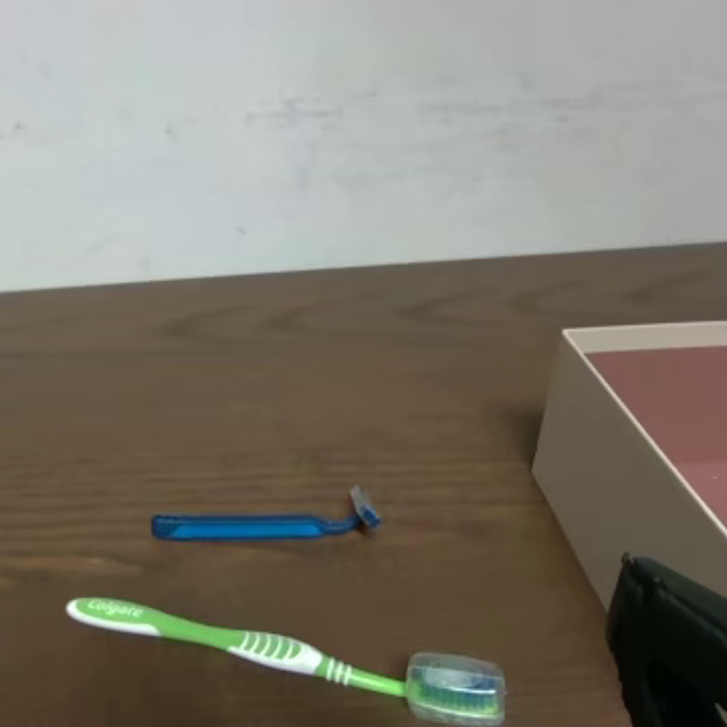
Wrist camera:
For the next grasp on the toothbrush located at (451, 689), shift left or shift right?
Right

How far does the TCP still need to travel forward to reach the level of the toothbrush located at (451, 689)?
3.8 inches

